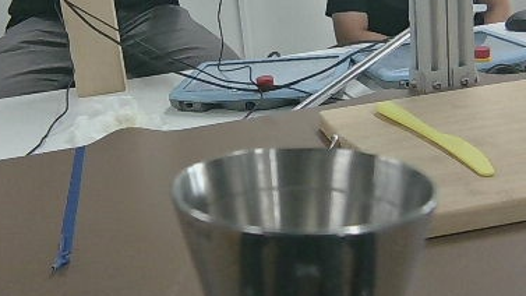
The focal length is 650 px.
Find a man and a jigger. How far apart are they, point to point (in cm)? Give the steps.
Man: at (366, 10), depth ≈ 178.3 cm
Jigger: at (304, 238), depth ≈ 11.6 cm
Offset across the image ≈ 37.1 cm
Depth offset = 178.3 - 11.6 = 166.7 cm
Distance = √(offset across the image² + depth offset²) = √(37.1² + 166.7²) = 170.8 cm
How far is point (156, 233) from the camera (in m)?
0.470
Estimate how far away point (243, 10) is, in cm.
263.5
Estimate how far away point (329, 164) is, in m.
0.156
